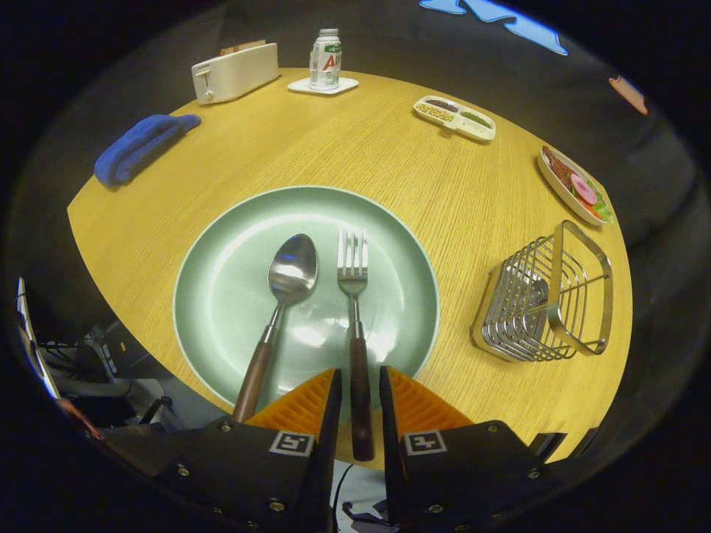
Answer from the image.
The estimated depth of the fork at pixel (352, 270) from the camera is 19.5 cm.
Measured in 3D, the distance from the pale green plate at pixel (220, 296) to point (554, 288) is 24.0 cm.
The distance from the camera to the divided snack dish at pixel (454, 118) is 33.7 cm.
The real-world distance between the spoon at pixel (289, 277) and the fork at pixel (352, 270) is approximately 5.1 cm.
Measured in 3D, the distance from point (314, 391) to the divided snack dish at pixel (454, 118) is 49.0 cm.
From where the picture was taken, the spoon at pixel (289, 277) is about 18.3 cm away.
